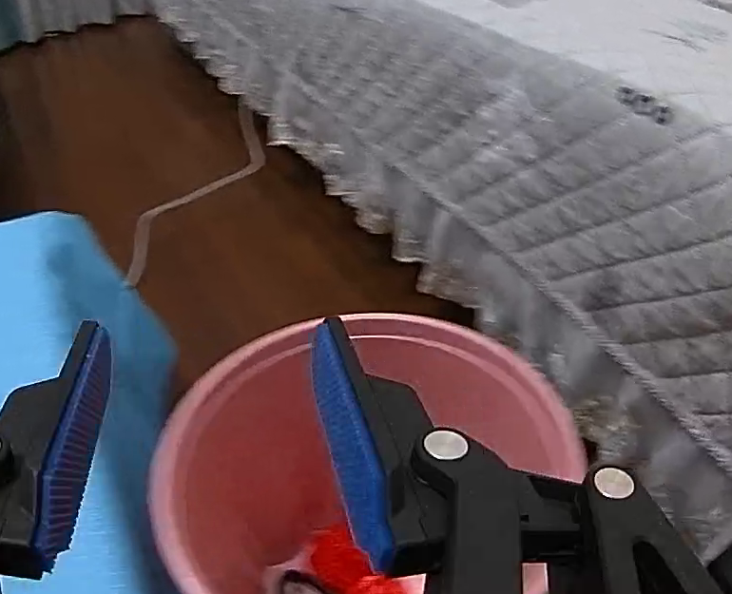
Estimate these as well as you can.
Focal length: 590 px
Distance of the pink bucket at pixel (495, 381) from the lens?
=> 39.7 cm
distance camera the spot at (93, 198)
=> 102.7 cm
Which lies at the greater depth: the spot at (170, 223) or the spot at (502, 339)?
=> The spot at (170, 223)
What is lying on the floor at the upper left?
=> It is a pale cable or cord running across the dark wooden floor.
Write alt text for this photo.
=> An open robot gripper hovers over a round pink bucket beside a bed with a gray quilted, ruffled cover.
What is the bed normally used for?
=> It is normally used for sleeping or resting.
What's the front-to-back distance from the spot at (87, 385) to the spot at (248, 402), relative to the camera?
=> 29.8 cm
